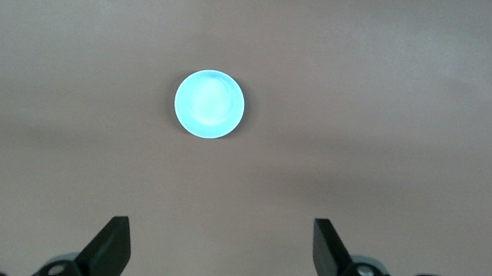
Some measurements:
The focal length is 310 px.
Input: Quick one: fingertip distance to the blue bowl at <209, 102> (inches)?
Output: About 16.4 inches straight-line.
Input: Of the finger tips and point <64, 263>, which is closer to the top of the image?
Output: The finger tips are closer to the top edge than point <64, 263>.
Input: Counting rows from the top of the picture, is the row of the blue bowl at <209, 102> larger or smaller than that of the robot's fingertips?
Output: The row number is smaller for the blue bowl at <209, 102>.
